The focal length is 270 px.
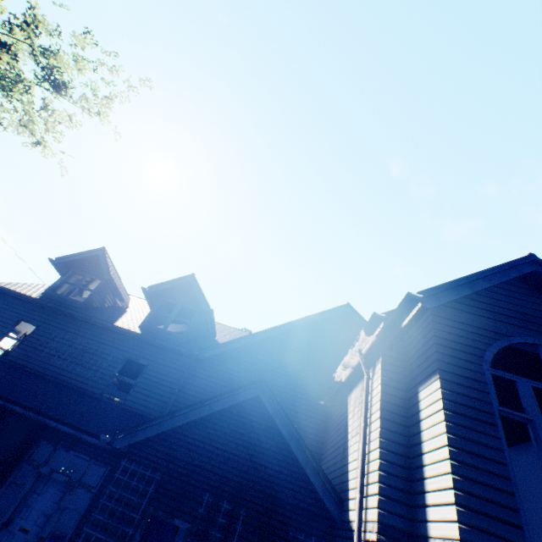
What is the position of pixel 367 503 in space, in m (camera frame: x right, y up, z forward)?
(1.63, -3.92, 4.57)

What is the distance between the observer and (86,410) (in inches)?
339

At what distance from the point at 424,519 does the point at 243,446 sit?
13.6 ft

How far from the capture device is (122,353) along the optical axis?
10602 mm

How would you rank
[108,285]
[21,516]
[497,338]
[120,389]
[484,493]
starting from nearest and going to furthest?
[484,493] → [497,338] → [21,516] → [108,285] → [120,389]

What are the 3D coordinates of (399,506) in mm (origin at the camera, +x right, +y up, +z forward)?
(2008, -3692, 4242)

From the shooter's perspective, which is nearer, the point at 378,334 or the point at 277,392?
the point at 378,334

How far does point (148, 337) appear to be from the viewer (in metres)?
10.7

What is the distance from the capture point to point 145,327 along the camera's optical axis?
11.7 m

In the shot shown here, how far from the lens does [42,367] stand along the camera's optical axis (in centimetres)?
999

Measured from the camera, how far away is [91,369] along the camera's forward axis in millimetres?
10094

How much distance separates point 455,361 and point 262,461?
4.92m

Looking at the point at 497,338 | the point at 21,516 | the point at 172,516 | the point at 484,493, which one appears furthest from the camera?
the point at 21,516

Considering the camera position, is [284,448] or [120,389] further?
[120,389]

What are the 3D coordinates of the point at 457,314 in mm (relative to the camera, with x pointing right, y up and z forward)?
(3763, -879, 5461)

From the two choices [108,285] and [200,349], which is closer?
[200,349]

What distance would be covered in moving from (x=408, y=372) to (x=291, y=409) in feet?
17.8

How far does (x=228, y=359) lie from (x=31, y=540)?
6.88 metres

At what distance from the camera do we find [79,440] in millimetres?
8594

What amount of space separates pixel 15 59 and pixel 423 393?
16093 millimetres

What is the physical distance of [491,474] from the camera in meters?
3.66

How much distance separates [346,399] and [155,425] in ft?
16.7

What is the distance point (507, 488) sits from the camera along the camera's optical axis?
357 centimetres
